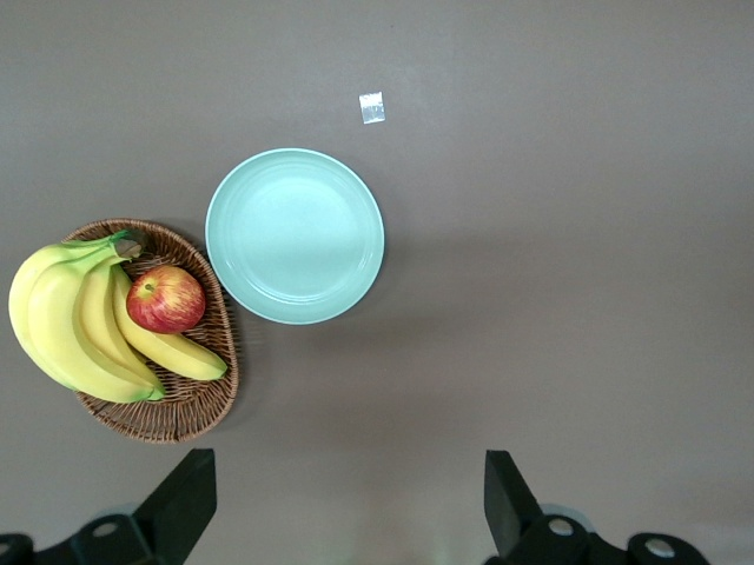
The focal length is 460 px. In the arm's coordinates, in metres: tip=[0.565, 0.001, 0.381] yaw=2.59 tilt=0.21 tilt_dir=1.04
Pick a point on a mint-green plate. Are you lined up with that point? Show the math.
Mint-green plate: pixel (295, 230)
Going straight down, the gripper lands at: (369, 246)
Gap right in the image ≈ -0.084 m
Gap up in the image ≈ 0.019 m
Image right, in the arm's axes = (cos(yaw), sin(yaw)) = (cos(2.59), sin(2.59)) = (-0.852, 0.524)
Image up, in the arm's axes = (-sin(yaw), cos(yaw)) = (-0.524, -0.852)
Move = gap right * image right + gap up * image up = -0.084 * (-0.852, 0.524) + 0.019 * (-0.524, -0.852) = (0.062, -0.060) m
New position = tip + move = (0.565, 0.001) + (0.062, -0.060) = (0.627, -0.059) m
Length of the move = sqrt(0.062^2 + (-0.060)^2) = 0.086 m
Lined up (within 0.02 m)? 0.086 >= 0.02, so no
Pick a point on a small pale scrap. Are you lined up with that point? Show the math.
Small pale scrap: pixel (372, 108)
Going straight down, the gripper lands at: (369, 246)
Gap right in the image ≈ 0.008 m
Gap up in the image ≈ 0.148 m
Image right, in the arm's axes = (cos(yaw), sin(yaw)) = (cos(2.59), sin(2.59)) = (-0.852, 0.524)
Image up, in the arm's axes = (-sin(yaw), cos(yaw)) = (-0.524, -0.852)
Move = gap right * image right + gap up * image up = 0.008 * (-0.852, 0.524) + 0.148 * (-0.524, -0.852) = (-0.084, -0.122) m
New position = tip + move = (0.565, 0.001) + (-0.084, -0.122) = (0.481, -0.121) m
Length of the move = sqrt((-0.084)^2 + (-0.122)^2) = 0.148 m
Lined up (within 0.02 m)? 0.148 >= 0.02, so no
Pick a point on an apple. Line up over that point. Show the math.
Apple: pixel (166, 300)
Going straight down, the gripper lands at: (369, 246)
Gap right in the image ≈ -0.214 m
Gap up in the image ≈ -0.043 m
Image right, in the arm's axes = (cos(yaw), sin(yaw)) = (cos(2.59), sin(2.59)) = (-0.852, 0.524)
Image up, in the arm's axes = (-sin(yaw), cos(yaw)) = (-0.524, -0.852)
Move = gap right * image right + gap up * image up = -0.214 * (-0.852, 0.524) + (-0.043) * (-0.524, -0.852) = (0.205, -0.076) m
New position = tip + move = (0.565, 0.001) + (0.205, -0.076) = (0.770, -0.075) m
Length of the move = sqrt(0.205^2 + (-0.076)^2) = 0.219 m
Lined up before moving (within 0.02 m)? 0.219 >= 0.02, so no
